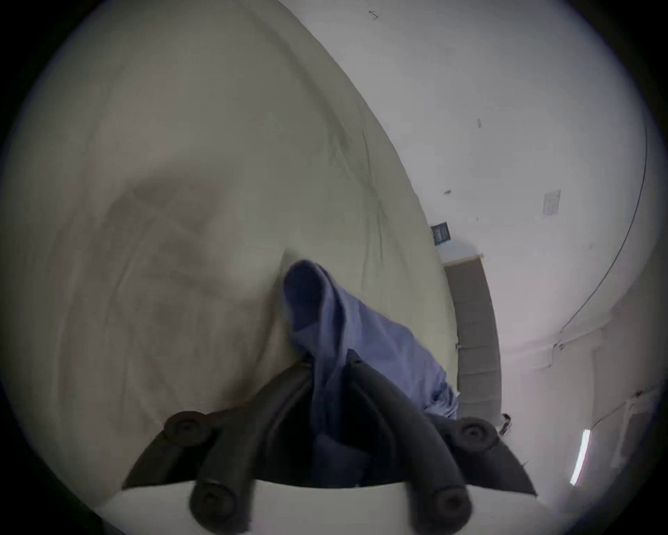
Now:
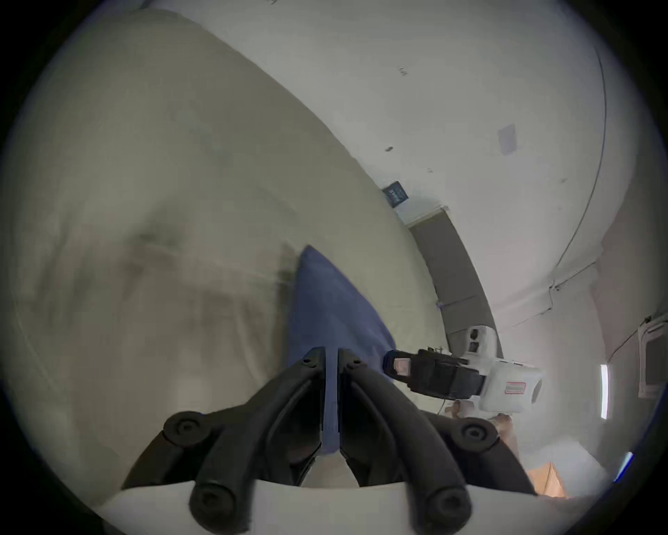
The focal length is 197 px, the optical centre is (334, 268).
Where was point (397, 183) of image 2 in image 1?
[444, 224]
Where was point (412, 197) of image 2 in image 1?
[454, 239]
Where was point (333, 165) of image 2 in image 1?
[411, 208]
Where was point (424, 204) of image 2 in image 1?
[462, 248]
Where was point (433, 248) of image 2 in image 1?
[463, 292]
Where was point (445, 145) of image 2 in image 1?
[496, 199]
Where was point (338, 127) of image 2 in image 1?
[407, 161]
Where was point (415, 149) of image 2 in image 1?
[470, 197]
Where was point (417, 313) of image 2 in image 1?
[444, 354]
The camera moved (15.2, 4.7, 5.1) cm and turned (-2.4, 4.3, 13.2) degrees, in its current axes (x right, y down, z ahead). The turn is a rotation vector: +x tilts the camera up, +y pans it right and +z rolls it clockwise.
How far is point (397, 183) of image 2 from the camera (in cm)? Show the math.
Match in image 1: (444, 224)
Lens distortion: too large to triangulate
Depth by eye ~ 111.8 cm
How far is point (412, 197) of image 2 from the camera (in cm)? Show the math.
Match in image 1: (454, 239)
Lens distortion: too large to triangulate
Depth by eye ~ 122.0 cm
